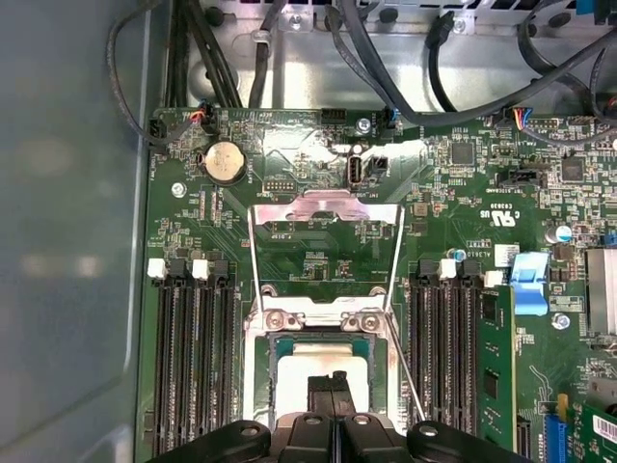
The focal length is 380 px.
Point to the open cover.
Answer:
[326, 205]

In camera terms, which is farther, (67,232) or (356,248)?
(356,248)

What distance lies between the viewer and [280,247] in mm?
193

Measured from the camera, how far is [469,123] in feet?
0.66

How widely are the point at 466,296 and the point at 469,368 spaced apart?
3.5 centimetres

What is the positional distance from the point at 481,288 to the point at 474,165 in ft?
0.21

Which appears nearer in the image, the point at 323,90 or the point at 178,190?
the point at 178,190

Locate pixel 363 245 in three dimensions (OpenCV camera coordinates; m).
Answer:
(0.029, 0.005, 0.194)

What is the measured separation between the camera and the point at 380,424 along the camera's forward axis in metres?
0.11

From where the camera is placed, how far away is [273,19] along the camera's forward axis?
213mm

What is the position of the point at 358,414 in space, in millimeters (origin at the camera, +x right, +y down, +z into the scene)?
(15, 54, 114)

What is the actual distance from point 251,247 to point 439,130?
11.5cm

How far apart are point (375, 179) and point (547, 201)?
0.09m

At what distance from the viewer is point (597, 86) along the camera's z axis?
0.708ft

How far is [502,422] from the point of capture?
163 millimetres

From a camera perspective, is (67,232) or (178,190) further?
(178,190)

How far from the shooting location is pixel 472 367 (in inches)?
7.25

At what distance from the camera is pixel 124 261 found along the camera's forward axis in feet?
0.59
